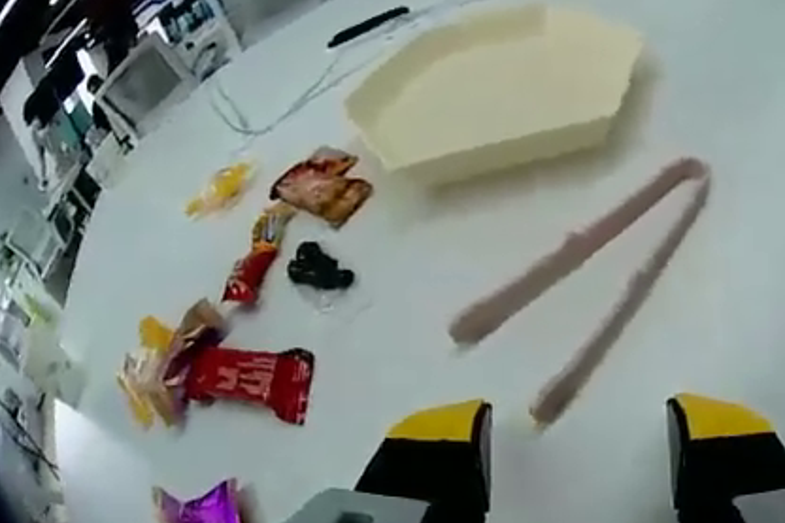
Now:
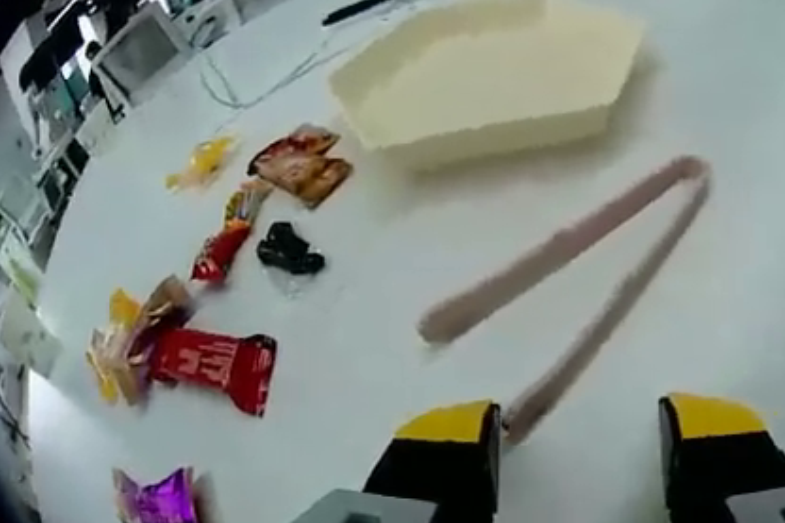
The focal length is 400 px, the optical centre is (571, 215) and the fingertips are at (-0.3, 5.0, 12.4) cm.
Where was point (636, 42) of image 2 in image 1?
[635, 53]
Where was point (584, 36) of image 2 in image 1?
[583, 47]
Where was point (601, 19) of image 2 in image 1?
[599, 30]
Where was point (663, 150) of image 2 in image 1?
[664, 153]
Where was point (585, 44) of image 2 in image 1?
[585, 55]
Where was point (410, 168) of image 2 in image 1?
[428, 185]
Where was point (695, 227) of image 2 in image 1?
[697, 227]
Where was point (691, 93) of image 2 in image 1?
[689, 97]
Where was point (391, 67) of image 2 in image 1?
[401, 87]
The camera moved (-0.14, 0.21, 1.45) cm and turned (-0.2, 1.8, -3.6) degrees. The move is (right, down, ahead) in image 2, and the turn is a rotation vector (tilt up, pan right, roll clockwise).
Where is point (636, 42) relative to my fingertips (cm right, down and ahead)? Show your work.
In image 1: (635, 53)
Lens distortion: too large to triangulate
Estimated depth ≈ 23.5 cm
Right of the camera ≈ 4.2 cm
Down from the camera ≈ -11.0 cm
From the fingertips = (right, down, depth) - fingertips = (4.2, -11.0, 23.5) - (-0.3, 5.0, 12.4) = (4.5, -16.0, 11.1) cm
Between the fingers? no
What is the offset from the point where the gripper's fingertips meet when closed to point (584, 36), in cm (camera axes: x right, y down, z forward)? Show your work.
In image 1: (583, 47)
Lens distortion: too large to triangulate
Estimated depth ≈ 27.9 cm
Right of the camera ≈ 1.0 cm
Down from the camera ≈ -13.4 cm
From the fingertips = (right, down, depth) - fingertips = (1.0, -13.4, 27.9) - (-0.3, 5.0, 12.4) = (1.3, -18.4, 15.5) cm
Between the fingers? no
